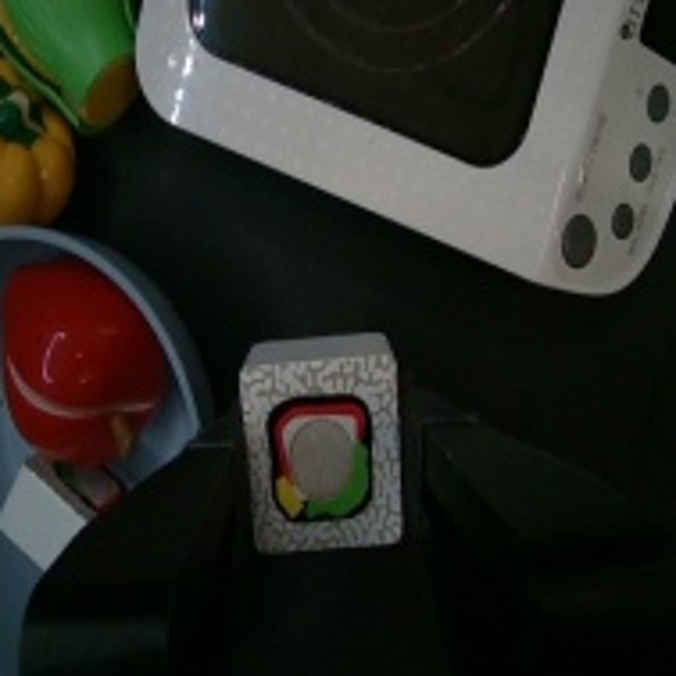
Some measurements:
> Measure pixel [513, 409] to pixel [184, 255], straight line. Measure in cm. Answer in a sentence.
That's roughly 13.0 cm.
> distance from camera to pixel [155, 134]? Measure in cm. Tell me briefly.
Roughly 20.8 cm.
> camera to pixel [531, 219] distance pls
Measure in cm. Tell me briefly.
Approximately 17.2 cm.
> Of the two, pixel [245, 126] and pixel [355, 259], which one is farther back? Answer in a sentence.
My answer is pixel [355, 259].
